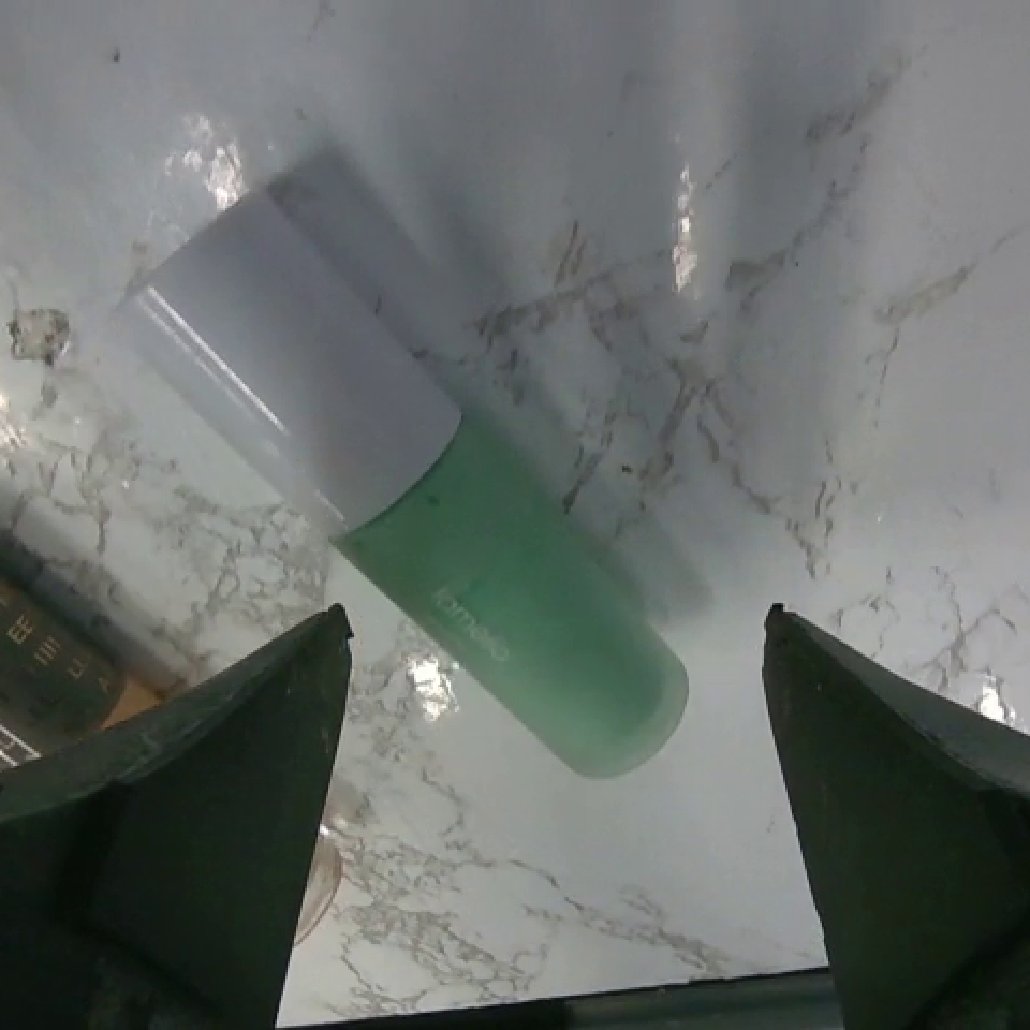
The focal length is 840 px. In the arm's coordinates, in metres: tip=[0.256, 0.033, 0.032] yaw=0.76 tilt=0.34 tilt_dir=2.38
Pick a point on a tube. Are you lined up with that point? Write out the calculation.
Tube: at (464, 591)
Where the gripper would land: (553, 634)
Error right in the image ≈ -0.014 m
Error up in the image ≈ 0.012 m
Image right, in the arm's axes = (cos(yaw), sin(yaw)) = (cos(0.76), sin(0.76)) = (0.725, 0.689)
Image up, in the arm's axes = (-sin(yaw), cos(yaw)) = (-0.689, 0.725)
Move = error right * image right + error up * image up = -0.014 * (0.725, 0.689) + 0.012 * (-0.689, 0.725) = (-0.018, -0.001) m
Target = tip + move = (0.256, 0.033) + (-0.018, -0.001) = (0.238, 0.032) m
Length of the move = sqrt((-0.018)^2 + (-0.001)^2) = 0.018 m
Lined up (within 0.02 m)? 0.018 < 0.02, so yes
